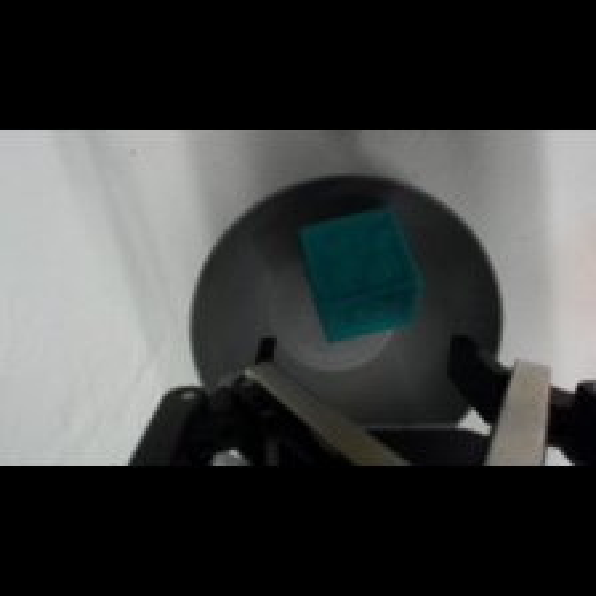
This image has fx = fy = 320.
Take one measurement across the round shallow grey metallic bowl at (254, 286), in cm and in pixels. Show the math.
True span ≈ 16.8 cm
Opposite edges: (205, 263), (498, 330)
Apparent span = √((498 - 205)² + (330 - 263)²) = 301 px
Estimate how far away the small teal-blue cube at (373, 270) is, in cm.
16.6
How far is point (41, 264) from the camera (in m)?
0.234
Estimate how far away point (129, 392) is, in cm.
25.3
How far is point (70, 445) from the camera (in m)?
0.262
